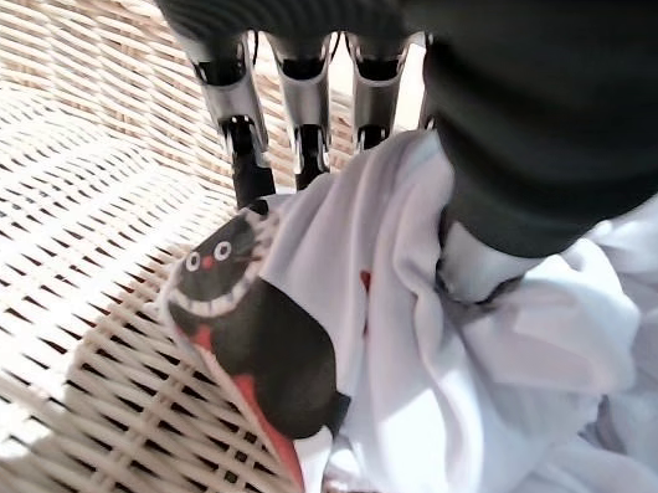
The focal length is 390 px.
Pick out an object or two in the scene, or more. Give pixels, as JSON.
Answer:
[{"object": "white garment", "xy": [459, 368]}]

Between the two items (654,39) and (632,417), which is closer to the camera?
(654,39)

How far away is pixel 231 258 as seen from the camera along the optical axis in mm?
99

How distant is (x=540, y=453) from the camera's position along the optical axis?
83mm

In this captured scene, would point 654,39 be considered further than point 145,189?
No

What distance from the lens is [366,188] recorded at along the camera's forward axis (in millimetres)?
91

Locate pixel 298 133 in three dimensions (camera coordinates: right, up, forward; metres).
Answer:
(-0.012, 0.043, 0.151)

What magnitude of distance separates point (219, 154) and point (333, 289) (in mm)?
169

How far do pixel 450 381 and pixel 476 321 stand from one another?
0.016 metres

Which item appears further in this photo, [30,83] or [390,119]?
[30,83]

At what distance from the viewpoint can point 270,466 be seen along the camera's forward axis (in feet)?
0.367

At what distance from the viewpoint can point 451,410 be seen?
3.08 inches

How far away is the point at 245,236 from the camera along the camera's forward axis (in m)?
0.100

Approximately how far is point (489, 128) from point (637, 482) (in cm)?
9.7

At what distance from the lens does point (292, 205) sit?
9.7 centimetres

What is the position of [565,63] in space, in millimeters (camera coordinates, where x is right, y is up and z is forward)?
(27, 21, 46)

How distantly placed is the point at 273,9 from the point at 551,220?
0.059 metres

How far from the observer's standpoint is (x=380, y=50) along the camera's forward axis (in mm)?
118
